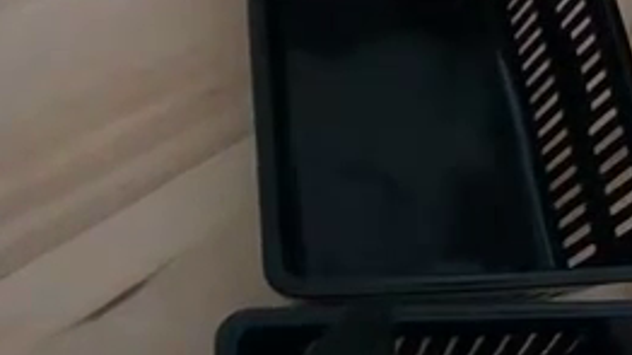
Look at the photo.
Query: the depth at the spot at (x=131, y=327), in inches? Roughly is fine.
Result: 9 inches
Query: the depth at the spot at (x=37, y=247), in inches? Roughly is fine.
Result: 9 inches
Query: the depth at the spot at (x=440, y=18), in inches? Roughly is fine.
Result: 11 inches
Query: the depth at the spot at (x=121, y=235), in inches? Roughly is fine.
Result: 9 inches
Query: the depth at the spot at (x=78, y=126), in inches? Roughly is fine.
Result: 10 inches
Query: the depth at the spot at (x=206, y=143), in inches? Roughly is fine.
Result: 10 inches
